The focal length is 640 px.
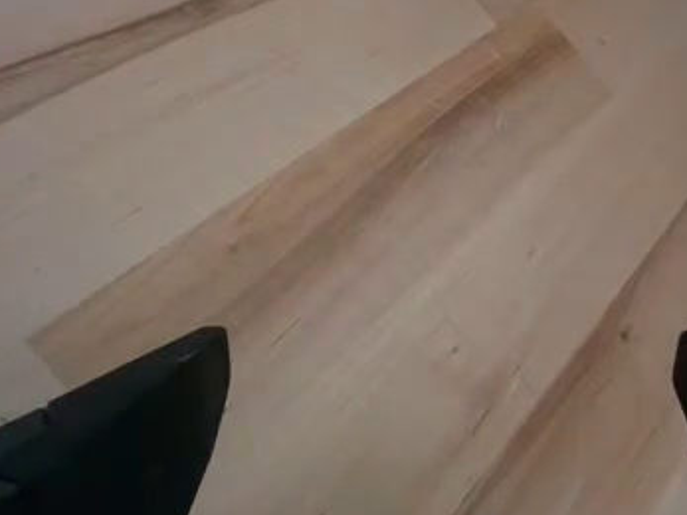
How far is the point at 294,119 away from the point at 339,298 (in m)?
0.052

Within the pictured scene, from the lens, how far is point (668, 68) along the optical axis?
25.2cm

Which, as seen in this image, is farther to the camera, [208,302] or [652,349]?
[652,349]

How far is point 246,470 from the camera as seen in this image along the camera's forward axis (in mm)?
143

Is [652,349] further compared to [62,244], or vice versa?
[652,349]

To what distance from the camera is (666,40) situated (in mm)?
259

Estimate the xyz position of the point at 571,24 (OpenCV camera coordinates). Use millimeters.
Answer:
(88, -90, 238)

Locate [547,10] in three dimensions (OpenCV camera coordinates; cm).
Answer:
(7.7, -9.4, 23.6)

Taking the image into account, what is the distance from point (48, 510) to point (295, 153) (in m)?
0.124

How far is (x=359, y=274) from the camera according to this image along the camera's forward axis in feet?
0.555

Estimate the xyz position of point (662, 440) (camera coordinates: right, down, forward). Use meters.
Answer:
(0.097, 0.056, 0.187)

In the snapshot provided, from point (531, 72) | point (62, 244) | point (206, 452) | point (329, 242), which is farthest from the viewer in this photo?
point (531, 72)

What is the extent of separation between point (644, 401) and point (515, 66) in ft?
0.391

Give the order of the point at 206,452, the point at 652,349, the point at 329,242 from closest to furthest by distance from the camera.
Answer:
the point at 206,452
the point at 329,242
the point at 652,349

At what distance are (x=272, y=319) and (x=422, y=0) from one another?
0.124 metres

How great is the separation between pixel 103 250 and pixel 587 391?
5.34 inches

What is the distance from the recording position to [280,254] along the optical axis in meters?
0.163

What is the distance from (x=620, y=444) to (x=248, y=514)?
0.358 ft

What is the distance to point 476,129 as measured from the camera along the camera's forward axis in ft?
0.662

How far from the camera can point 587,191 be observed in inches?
8.30

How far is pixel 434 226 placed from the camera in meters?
0.183

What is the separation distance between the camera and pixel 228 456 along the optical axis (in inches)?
5.61

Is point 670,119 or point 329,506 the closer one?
point 329,506
